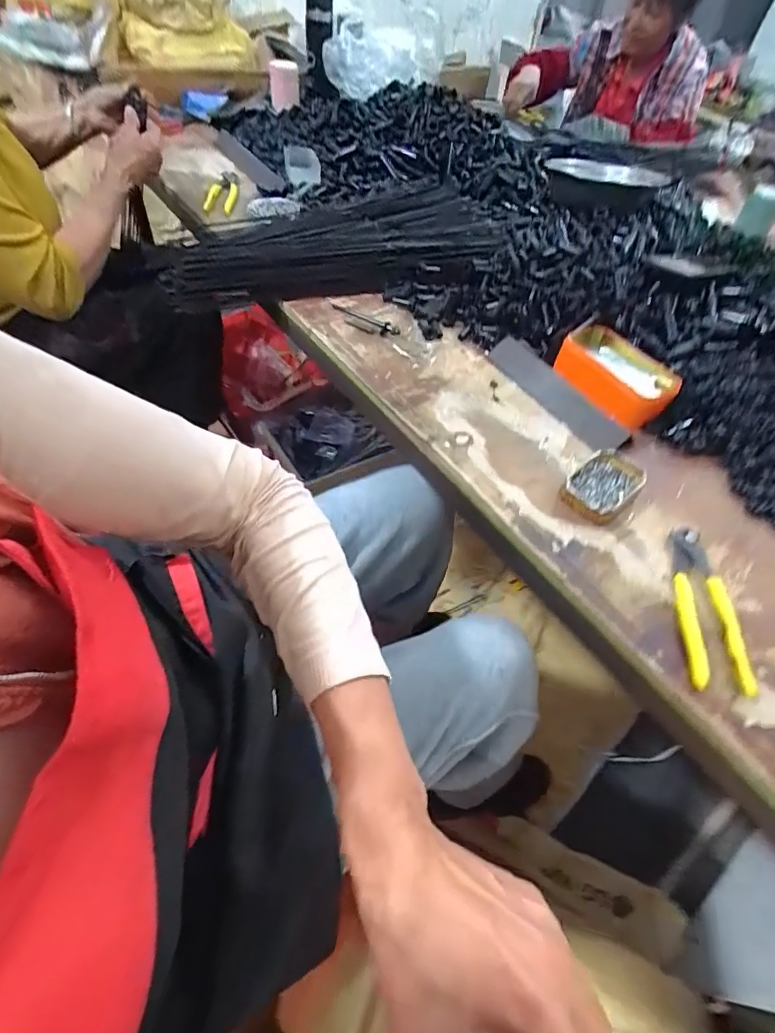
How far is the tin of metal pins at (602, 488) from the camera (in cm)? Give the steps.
Edge pixels: (576, 513), (629, 461)
True size across the line of sight ~ 8.0 cm
Size in pixels = sqrt((629 - 576)**2 + (513 - 461)**2) = 74 px
Focal length ~ 480 px
Depth = focal length * true size / size in pixels = 480 * 8.0 / 74 = 51.9 cm
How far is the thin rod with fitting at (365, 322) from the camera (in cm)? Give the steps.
Edge pixels: (332, 308), (400, 331)
True size across the line of sight ~ 10.4 cm
Size in pixels = sqrt((400 - 332)**2 + (331 - 308)**2) = 72 px
Depth = focal length * true size / size in pixels = 480 * 10.4 / 72 = 69.3 cm
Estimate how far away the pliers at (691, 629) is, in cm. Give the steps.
Edge pixels: (692, 529), (742, 695)
True size across the line of sight ~ 15.7 cm
Size in pixels = sqrt((742 - 692)**2 + (695 - 529)**2) = 173 px
Depth = focal length * true size / size in pixels = 480 * 15.7 / 173 = 43.6 cm
